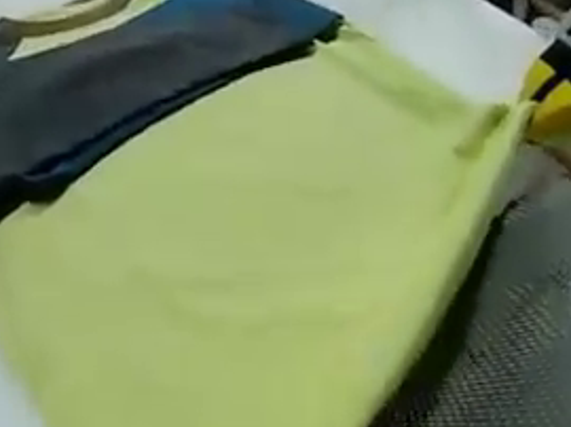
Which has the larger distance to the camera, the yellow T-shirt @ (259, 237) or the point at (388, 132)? point at (388, 132)
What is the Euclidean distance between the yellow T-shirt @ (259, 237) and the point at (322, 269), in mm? 32
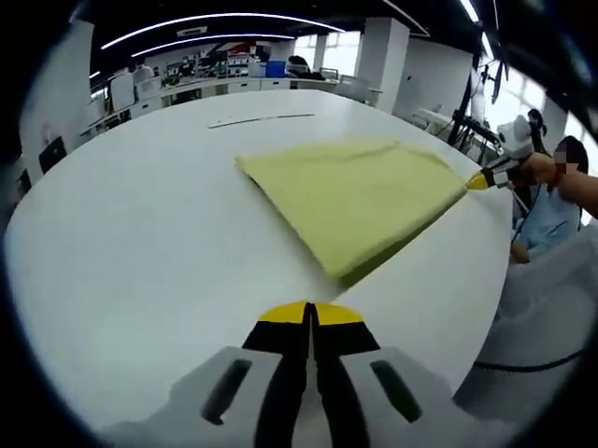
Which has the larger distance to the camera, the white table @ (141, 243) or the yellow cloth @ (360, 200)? yellow cloth
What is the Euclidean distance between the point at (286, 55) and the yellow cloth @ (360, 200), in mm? 7393
